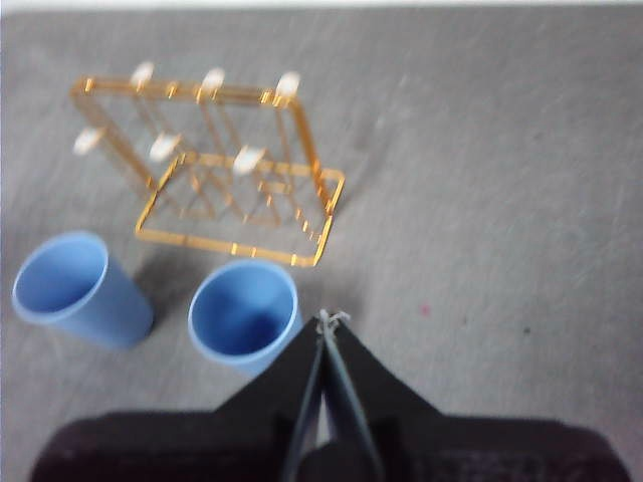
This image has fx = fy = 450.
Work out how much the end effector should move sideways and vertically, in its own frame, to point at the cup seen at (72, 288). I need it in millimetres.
left 246 mm, then down 130 mm
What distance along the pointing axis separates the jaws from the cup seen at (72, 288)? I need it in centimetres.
about 28.6 cm
